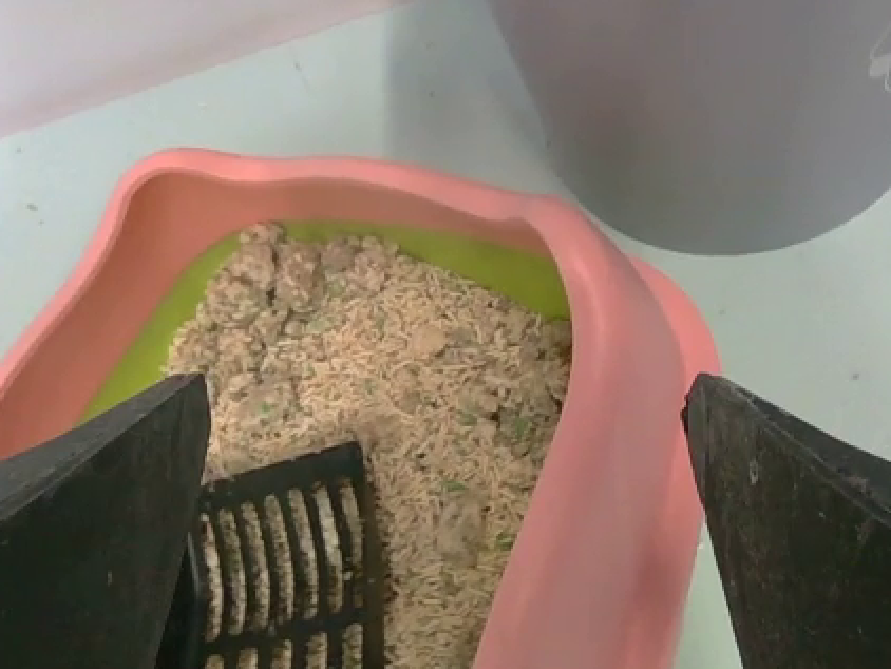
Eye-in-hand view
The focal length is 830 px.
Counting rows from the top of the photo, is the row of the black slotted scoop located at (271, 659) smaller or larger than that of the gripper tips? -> larger
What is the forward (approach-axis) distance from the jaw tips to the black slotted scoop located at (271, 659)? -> 1.2 cm
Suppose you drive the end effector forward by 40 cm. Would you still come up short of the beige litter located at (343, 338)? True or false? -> false
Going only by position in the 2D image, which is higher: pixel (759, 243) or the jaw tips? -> pixel (759, 243)
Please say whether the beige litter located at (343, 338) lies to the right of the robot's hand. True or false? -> false
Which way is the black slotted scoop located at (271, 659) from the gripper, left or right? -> left
